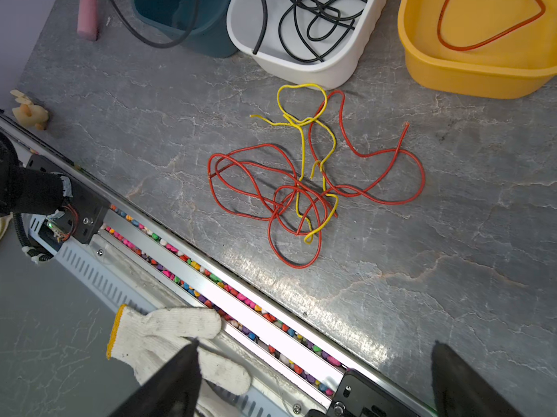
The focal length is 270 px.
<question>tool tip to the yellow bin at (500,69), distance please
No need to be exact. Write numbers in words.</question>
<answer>twenty-six centimetres</answer>
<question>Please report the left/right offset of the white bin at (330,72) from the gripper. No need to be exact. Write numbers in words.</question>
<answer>right two centimetres</answer>
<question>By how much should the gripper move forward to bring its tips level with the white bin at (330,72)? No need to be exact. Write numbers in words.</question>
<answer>twenty-six centimetres</answer>
